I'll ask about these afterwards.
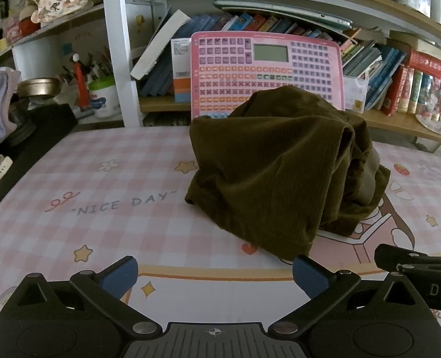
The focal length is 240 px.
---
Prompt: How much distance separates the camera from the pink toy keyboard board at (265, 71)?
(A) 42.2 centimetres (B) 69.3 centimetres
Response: A

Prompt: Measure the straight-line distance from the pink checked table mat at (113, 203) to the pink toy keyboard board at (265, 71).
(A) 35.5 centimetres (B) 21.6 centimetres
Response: A

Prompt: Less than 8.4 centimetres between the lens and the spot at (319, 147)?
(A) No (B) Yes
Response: A

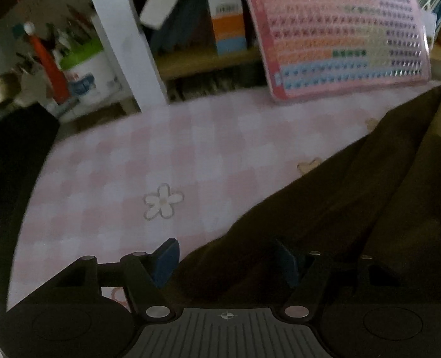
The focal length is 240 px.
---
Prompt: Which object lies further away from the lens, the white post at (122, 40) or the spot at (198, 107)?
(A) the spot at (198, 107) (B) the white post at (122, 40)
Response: A

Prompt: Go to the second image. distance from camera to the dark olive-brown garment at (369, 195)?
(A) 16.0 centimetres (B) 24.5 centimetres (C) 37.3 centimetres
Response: A

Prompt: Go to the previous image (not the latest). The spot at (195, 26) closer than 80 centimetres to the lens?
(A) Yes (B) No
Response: A

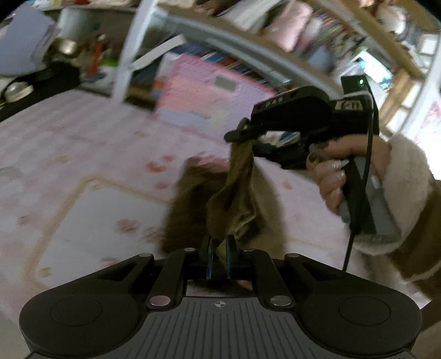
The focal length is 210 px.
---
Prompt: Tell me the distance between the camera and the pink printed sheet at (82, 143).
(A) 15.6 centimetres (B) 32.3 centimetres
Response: B

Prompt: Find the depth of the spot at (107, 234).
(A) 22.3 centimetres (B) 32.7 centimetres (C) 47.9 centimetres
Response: A

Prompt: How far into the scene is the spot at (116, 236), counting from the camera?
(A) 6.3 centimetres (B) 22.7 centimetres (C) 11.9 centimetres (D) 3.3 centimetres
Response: B

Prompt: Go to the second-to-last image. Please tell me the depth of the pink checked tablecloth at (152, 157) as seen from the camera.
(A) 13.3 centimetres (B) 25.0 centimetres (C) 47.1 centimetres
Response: B

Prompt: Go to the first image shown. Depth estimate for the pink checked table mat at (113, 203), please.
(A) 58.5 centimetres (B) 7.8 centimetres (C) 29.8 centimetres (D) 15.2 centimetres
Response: C

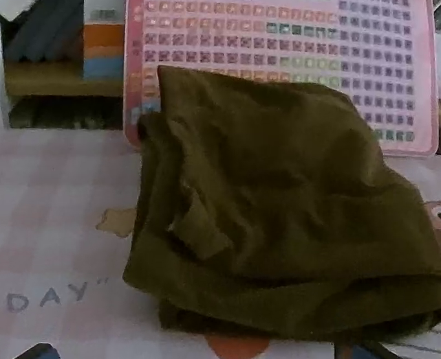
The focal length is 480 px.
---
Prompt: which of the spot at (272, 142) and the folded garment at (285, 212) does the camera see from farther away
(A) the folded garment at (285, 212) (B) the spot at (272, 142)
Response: B

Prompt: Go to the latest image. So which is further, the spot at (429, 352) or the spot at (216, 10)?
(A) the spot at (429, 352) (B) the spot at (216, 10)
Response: B

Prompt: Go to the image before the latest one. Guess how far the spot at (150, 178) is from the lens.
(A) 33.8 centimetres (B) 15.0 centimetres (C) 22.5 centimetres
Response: A

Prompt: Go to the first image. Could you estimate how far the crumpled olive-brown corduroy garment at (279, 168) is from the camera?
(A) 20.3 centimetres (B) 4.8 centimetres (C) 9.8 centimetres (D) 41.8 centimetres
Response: A

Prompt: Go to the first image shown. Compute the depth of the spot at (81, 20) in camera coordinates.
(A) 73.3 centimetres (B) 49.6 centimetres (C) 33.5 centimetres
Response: B

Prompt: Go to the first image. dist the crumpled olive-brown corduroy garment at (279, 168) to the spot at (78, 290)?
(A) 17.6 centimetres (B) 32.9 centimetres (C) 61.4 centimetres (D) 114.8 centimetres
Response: A

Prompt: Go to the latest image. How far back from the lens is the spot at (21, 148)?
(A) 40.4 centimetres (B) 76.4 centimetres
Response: A

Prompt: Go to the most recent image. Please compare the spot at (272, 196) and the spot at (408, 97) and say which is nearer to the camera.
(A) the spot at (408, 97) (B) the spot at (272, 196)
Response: B

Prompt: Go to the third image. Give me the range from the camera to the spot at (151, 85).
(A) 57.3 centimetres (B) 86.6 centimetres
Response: A

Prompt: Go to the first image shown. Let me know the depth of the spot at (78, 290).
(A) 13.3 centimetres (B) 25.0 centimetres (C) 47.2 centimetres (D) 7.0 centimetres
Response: D

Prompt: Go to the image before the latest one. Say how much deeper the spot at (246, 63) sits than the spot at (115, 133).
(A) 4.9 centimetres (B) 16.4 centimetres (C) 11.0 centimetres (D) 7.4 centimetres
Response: C

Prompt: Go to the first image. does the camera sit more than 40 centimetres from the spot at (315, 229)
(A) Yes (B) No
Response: B

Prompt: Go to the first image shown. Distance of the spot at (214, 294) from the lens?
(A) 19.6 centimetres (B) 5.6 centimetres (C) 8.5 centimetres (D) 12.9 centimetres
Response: A

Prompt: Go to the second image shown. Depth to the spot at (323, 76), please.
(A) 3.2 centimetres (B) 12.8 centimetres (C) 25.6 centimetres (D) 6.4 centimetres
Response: C

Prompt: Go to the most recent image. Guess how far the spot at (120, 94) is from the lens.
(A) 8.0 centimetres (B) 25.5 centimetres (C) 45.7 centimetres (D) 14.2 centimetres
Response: C

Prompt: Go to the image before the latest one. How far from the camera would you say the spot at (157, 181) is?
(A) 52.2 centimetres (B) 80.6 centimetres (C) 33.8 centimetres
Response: C

